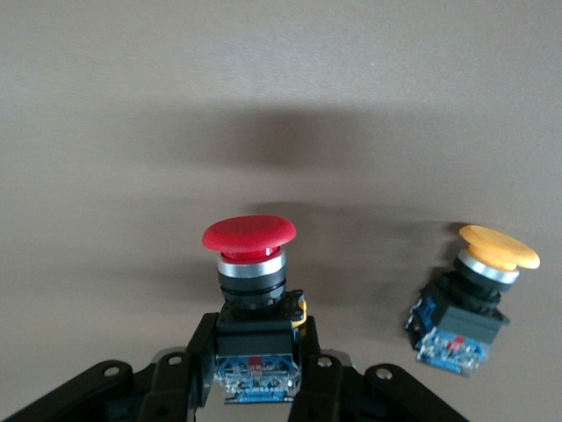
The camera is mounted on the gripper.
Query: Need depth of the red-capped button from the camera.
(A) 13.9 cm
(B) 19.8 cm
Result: (A) 13.9 cm
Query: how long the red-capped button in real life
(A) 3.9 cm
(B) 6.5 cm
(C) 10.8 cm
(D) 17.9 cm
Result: (A) 3.9 cm
